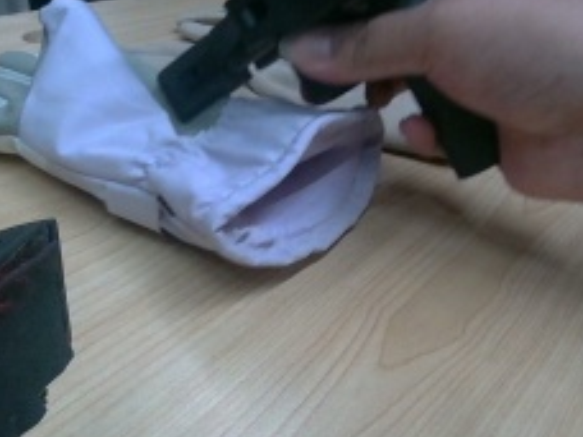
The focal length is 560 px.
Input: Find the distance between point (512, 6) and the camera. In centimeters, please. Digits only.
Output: 17.3
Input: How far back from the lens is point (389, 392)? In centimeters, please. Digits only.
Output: 16.4
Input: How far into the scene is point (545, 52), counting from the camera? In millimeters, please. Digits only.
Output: 168
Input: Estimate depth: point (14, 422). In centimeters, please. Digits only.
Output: 7.6
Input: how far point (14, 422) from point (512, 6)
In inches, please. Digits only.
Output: 6.8
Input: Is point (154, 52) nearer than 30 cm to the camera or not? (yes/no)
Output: no
